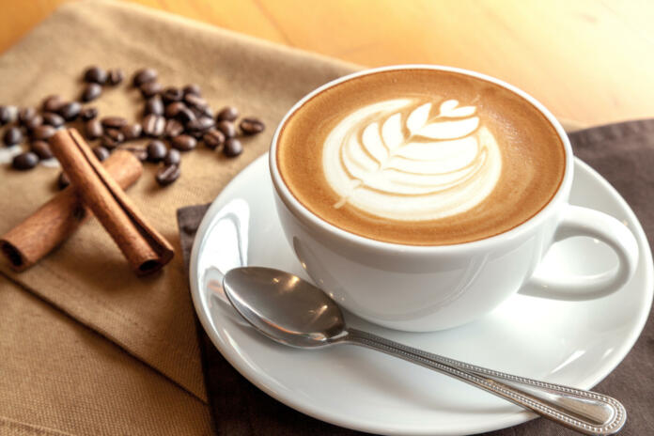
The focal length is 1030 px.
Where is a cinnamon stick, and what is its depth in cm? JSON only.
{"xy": [110, 204], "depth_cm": 42.5}
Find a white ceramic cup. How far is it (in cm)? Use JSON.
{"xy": [450, 268], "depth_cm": 31.3}
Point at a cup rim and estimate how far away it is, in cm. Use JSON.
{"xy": [418, 250], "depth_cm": 30.9}
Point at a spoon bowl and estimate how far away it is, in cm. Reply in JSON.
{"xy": [285, 306], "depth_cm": 35.3}
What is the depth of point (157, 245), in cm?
41.4
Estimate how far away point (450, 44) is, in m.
0.559
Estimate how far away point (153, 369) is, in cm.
37.1
